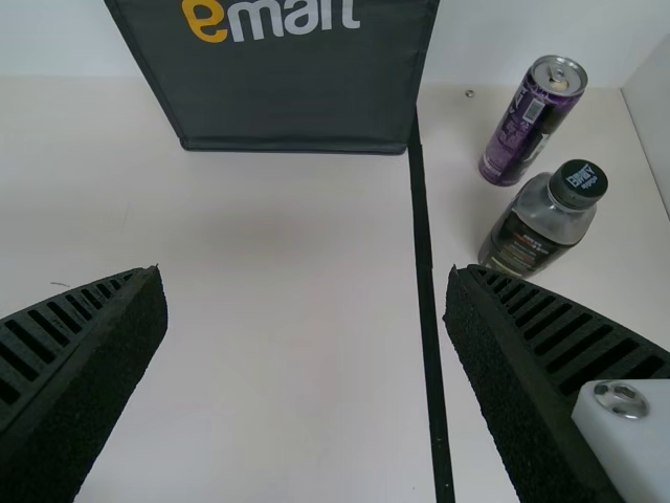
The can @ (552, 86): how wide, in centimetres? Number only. 5.2
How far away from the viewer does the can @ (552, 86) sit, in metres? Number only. 0.391
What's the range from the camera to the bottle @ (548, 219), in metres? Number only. 0.351
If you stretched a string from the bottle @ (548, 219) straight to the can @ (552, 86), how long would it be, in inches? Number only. 5.5
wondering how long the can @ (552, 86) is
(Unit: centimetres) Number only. 15.7
